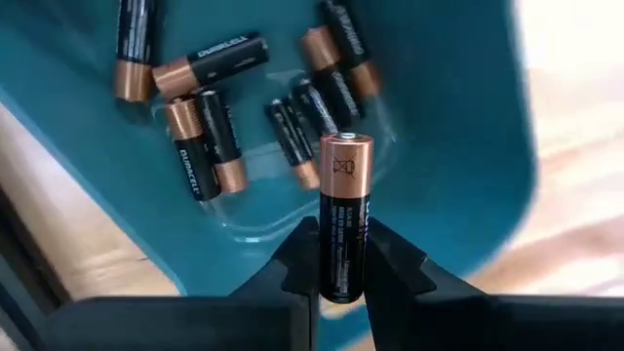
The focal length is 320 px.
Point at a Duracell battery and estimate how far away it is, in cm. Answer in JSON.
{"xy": [345, 146], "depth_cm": 7.9}
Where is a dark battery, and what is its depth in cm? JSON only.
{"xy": [137, 25], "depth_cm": 12.6}
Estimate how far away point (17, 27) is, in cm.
10.6
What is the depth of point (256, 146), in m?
0.166
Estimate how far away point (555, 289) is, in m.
0.277
